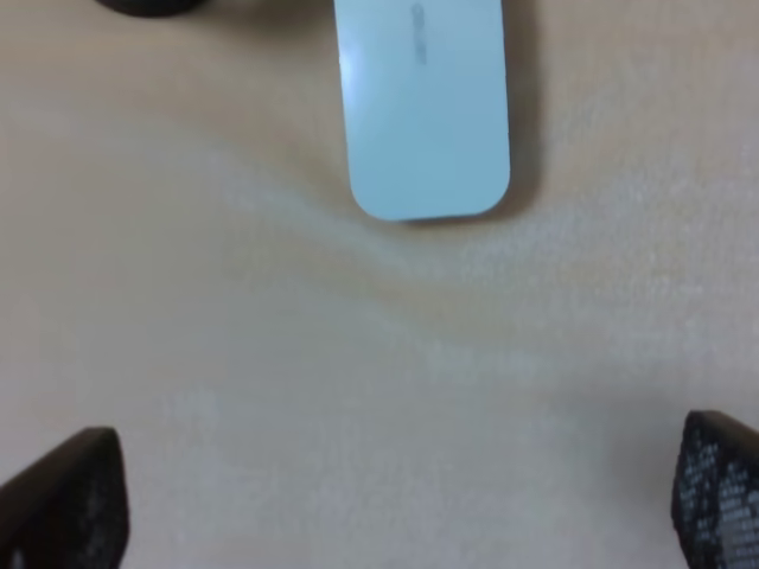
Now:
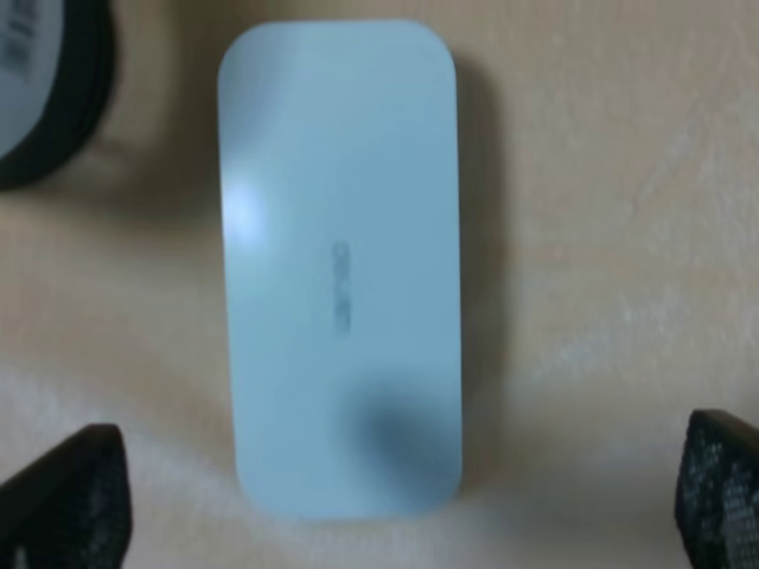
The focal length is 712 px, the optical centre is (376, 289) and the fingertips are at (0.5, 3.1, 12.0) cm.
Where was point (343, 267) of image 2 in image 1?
[420, 20]
